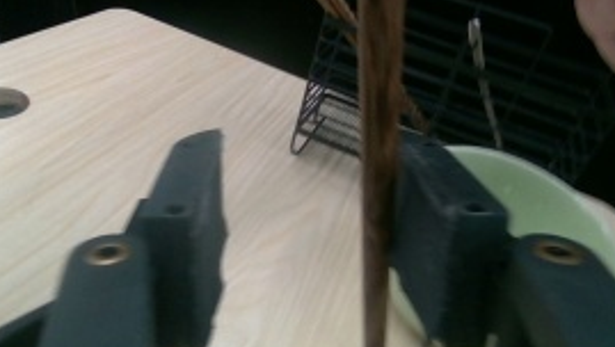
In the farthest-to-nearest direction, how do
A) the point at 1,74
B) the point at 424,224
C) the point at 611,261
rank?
the point at 1,74
the point at 611,261
the point at 424,224

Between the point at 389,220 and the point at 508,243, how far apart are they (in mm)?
22

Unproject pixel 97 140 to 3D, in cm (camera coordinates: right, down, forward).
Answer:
(-17.0, -2.7, 38.4)

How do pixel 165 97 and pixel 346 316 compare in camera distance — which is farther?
pixel 165 97

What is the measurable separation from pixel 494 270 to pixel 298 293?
0.825ft

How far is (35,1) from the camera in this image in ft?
4.420

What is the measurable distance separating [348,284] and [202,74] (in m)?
0.283

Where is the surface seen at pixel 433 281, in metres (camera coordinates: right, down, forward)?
(0.020, 0.017, 0.082)

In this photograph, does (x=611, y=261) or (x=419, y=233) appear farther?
(x=611, y=261)

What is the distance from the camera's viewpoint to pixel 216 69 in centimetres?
52.4

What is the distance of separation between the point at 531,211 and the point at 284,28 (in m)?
0.935

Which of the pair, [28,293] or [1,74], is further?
[1,74]

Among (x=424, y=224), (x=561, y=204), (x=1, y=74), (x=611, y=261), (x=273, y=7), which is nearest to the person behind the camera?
(x=424, y=224)

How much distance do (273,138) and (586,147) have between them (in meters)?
0.241

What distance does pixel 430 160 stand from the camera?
0.299 ft

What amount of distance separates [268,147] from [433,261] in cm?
36.2

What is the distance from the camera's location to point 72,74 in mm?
449

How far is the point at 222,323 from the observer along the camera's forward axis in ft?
0.947

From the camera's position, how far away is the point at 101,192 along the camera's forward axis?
0.341 meters

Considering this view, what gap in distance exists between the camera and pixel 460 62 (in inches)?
13.76

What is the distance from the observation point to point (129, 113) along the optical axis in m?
0.423

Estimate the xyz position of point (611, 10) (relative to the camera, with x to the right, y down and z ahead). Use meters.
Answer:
(0.075, -0.041, 0.127)

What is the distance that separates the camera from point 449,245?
0.076 m
